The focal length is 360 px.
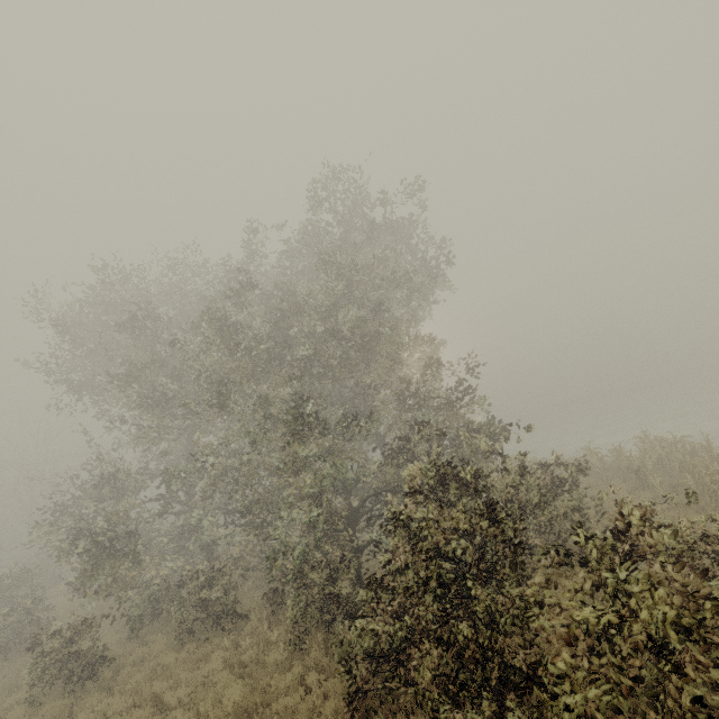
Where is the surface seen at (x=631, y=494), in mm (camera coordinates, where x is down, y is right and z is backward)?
(5766, 11604, -15312)

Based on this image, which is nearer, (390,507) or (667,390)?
(390,507)

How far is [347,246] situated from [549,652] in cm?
1290

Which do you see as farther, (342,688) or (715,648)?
(342,688)

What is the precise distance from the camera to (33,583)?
2008cm

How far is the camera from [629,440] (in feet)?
91.3

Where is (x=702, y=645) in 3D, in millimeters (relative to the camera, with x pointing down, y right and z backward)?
(3327, 3994, -4184)

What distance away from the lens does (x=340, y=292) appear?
11023 millimetres

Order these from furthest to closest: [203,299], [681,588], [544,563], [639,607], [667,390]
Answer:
[667,390] > [203,299] > [544,563] > [639,607] > [681,588]

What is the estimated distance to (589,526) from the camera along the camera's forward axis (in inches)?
412

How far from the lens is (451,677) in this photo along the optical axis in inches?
228

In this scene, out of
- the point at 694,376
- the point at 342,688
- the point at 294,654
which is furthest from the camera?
the point at 694,376

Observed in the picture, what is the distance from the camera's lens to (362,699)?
6.99 meters

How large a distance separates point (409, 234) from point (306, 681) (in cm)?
1576

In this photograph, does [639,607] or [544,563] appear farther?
[544,563]

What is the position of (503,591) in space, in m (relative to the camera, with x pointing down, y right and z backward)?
(3.88, 2.41, -6.01)

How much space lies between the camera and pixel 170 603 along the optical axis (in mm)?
15336

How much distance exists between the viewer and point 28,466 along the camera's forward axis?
32438mm

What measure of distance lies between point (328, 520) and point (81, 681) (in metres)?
9.44

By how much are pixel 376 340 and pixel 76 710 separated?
13947 millimetres

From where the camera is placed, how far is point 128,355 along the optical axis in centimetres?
1631
